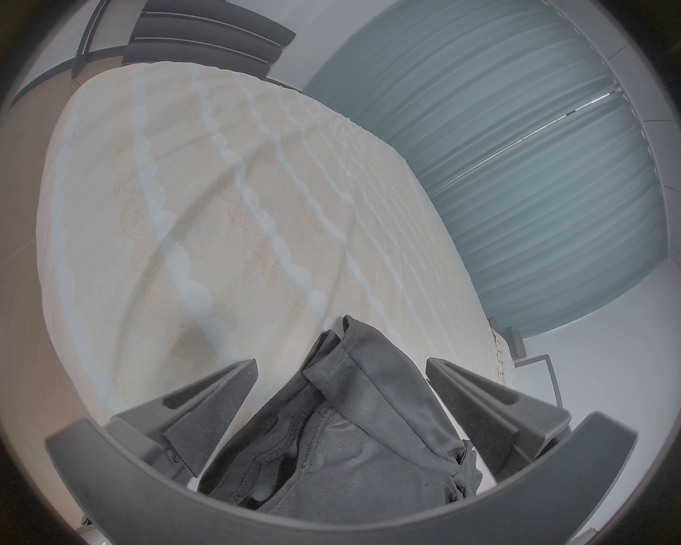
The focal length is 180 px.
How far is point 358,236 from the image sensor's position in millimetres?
250

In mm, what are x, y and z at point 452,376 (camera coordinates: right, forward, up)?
(51, 69, -47)

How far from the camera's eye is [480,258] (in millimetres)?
1329

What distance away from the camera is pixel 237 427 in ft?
0.259

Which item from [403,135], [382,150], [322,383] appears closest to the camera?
[322,383]

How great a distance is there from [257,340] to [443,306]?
1.424 feet

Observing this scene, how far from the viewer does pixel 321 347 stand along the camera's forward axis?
0.141 m

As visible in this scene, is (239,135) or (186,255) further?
(239,135)

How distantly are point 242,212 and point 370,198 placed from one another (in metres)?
0.270

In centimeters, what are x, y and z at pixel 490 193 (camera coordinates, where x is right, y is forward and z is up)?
(116.0, 111.0, 61.4)

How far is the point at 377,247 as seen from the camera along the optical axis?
10.89 inches

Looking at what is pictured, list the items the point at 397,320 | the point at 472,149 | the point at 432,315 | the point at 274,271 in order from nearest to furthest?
the point at 274,271 → the point at 397,320 → the point at 432,315 → the point at 472,149

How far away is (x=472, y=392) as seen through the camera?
55 mm

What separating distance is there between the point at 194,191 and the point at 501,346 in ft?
5.879

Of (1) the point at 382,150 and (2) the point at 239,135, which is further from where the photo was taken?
(1) the point at 382,150

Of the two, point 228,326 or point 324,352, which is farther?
point 324,352

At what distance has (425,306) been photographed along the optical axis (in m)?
0.331

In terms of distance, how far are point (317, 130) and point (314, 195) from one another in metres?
0.207

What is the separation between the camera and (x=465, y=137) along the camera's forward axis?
102.7cm

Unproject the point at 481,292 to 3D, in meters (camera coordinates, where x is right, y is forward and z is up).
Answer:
(1.300, 1.438, -0.182)

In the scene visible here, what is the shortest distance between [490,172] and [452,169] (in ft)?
0.998

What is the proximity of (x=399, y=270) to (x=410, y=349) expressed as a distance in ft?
0.429

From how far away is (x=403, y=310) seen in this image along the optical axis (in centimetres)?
26.5
